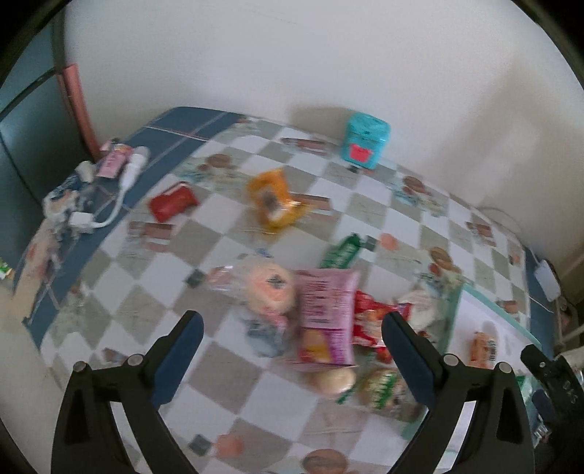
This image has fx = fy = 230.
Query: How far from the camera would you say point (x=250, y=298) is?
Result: approximately 21.4 cm
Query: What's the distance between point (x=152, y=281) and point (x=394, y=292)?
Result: approximately 31.9 cm
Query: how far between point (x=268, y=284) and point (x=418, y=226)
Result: approximately 27.9 cm
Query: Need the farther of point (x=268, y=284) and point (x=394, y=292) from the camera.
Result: point (x=394, y=292)
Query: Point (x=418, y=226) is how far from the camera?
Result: approximately 33.9 cm
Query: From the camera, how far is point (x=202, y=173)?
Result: approximately 36.0 cm
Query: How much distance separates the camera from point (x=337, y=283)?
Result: approximately 20.4 cm
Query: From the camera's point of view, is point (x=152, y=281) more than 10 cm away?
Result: yes
